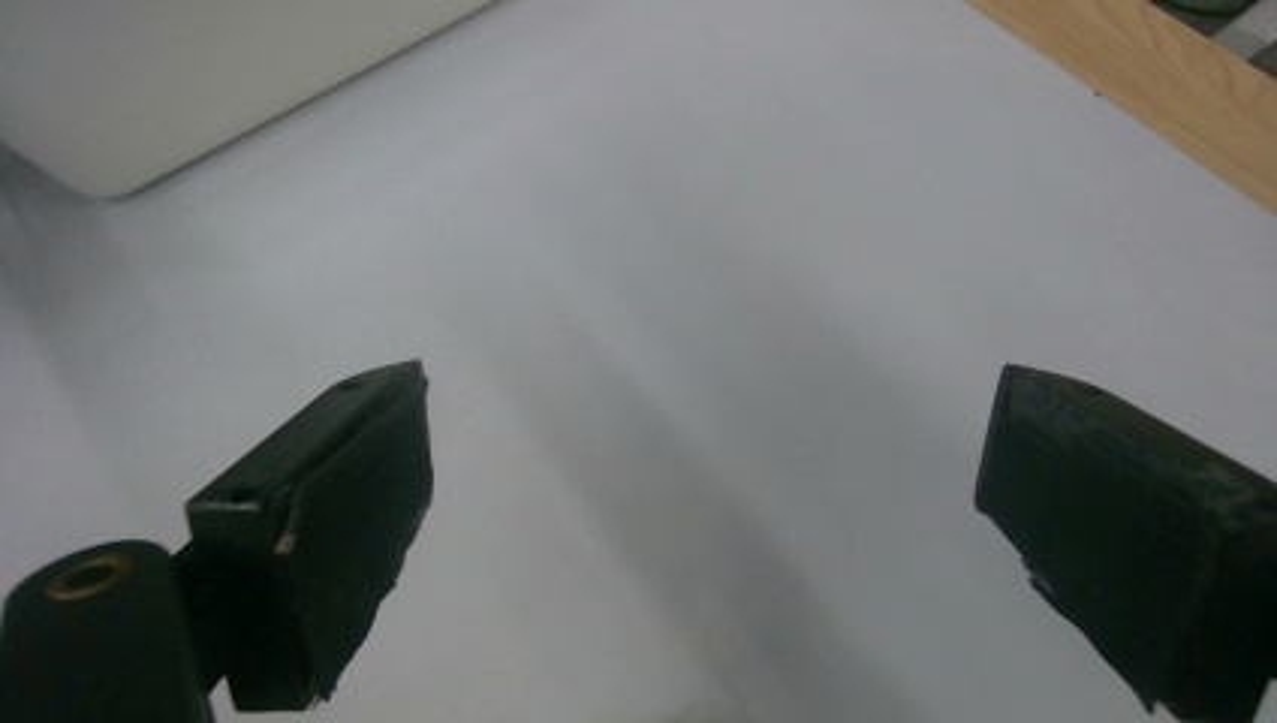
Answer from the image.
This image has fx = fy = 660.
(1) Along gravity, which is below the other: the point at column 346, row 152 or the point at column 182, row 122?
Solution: the point at column 346, row 152
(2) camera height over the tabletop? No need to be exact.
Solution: 23cm
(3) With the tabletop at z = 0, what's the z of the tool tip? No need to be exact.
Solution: 12cm
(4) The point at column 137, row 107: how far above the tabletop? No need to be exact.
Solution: 4cm
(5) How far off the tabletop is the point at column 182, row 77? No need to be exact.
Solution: 4cm
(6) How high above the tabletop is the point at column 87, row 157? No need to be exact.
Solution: 3cm
